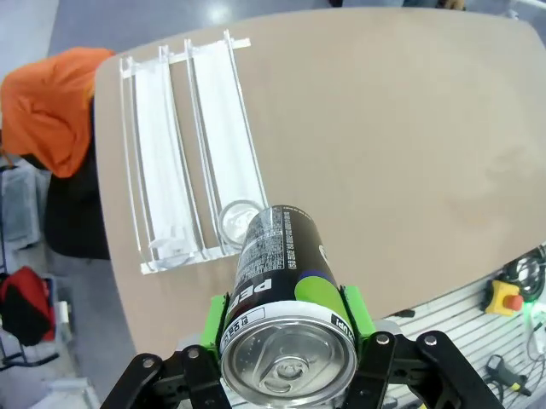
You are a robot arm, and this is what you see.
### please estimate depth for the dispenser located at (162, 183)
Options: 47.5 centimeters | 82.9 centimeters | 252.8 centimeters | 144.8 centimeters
47.5 centimeters

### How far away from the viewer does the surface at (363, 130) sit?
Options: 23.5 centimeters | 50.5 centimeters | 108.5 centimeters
50.5 centimeters

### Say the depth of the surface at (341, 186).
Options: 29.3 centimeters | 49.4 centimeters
49.4 centimeters

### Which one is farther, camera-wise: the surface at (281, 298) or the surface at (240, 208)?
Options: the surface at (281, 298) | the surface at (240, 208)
the surface at (240, 208)

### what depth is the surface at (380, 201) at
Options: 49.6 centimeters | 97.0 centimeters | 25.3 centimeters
49.6 centimeters

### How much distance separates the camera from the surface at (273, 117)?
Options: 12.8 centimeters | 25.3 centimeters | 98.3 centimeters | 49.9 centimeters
49.9 centimeters

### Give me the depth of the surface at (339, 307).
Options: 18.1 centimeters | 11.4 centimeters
11.4 centimeters

